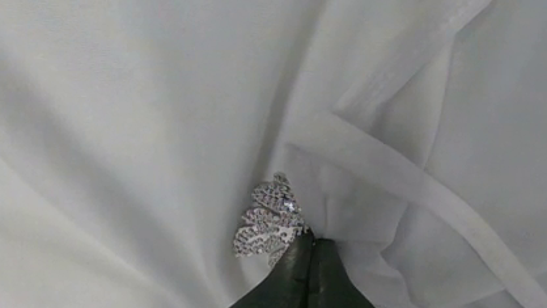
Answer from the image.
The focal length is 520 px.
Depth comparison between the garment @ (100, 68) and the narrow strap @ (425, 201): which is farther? The narrow strap.
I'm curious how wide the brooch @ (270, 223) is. Around 1.7 cm.
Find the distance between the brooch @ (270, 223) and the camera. Around 15.0 cm.
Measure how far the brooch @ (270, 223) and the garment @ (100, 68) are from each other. Around 6.1 cm.
